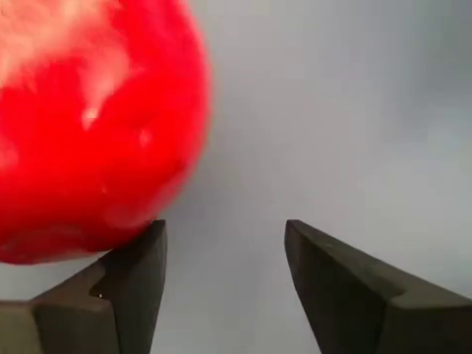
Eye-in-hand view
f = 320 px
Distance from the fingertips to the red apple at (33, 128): 70 mm.
